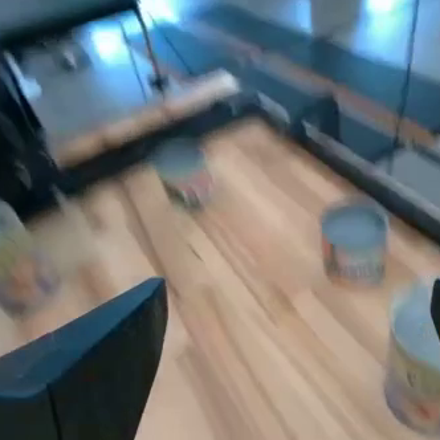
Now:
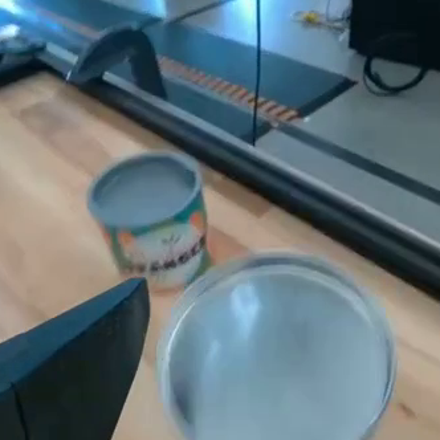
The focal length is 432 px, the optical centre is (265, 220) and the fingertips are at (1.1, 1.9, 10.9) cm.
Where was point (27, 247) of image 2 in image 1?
[264, 249]
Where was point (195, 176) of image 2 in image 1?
[384, 220]
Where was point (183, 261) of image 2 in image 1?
[370, 271]
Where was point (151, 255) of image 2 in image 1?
[353, 265]
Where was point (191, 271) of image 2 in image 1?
[372, 277]
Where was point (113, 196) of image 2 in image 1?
[334, 226]
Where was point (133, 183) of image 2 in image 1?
[344, 219]
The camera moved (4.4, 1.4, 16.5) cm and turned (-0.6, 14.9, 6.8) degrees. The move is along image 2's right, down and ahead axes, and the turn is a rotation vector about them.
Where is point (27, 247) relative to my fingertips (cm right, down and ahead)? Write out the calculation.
In image 1: (264, 249)
Lens distortion: small
Corrected for the turn = (264, 249) rotated by (0.6, -14.9, -6.8) degrees = (153, 252)
Disparity in x = 153 - 27 = 126 px
Pixels from centre = 153 - 265 = -112 px
Depth = (focal length * move right - pixels from centre * move ahead) / disparity = (432 * 4.4 - (-112) * 16.5) / 126 = (1900.8 - (-1848)) / 126 = 3748.8 / 126 = 29.8 cm
Right of the camera ≈ -16.6 cm
Down from the camera ≈ 1.8 cm
Offset = (right, down, depth) - fingertips = (-16.6, 1.8, 29.8) - (1.1, 1.9, 10.9) = (-17.7, -0.1, 18.9) cm
Between the fingers? no
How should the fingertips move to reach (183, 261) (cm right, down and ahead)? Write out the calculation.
In image 1: (370, 271)
Lens distortion: small
Corrected for the turn = (370, 271) rotated by (0.6, -14.9, -6.8) degrees = (261, 259)
Disparity in x = 261 - 183 = 78 px
Pixels from centre = 261 - 265 = -4 px
Depth = (focal length * move right - pixels from centre * move ahead) / disparity = (432 * 4.4 - (-4) * 16.5) / 78 = (1900.8 - (-66)) / 78 = 1966.8 / 78 = 25.2 cm
Right of the camera = (x - centre x) * depth / focal length = (183 - 265) * 25.2 / 432 = -4.8 cm
Down from the camera = (y - centre y) * depth / focal length = (261 - 220) * 25.2 / 432 = 2.4 cm
Offset = (right, down, depth) - fingertips = (-4.8, 2.4, 25.2) - (1.1, 1.9, 10.9) = (-5.9, 0.5, 14.3) cm
Between the fingers? no
